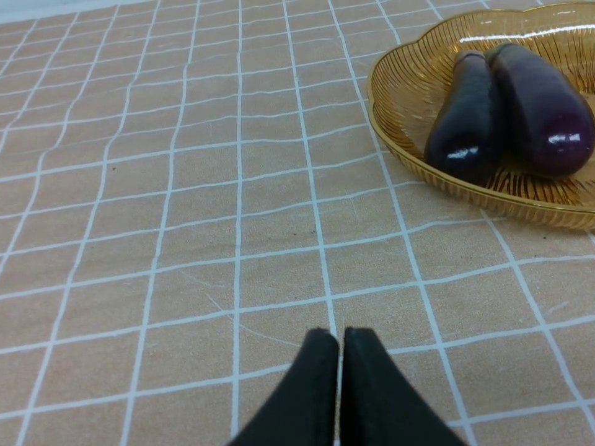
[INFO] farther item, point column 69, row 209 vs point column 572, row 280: point column 69, row 209
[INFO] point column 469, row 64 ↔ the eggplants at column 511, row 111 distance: 6.5 centimetres
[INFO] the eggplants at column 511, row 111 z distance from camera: 32.4 centimetres
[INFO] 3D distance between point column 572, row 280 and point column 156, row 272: 21.6 centimetres
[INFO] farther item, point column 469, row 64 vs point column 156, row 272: point column 469, row 64
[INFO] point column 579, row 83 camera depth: 38.5 centimetres
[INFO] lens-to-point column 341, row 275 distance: 29.1 centimetres
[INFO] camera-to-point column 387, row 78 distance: 38.5 centimetres
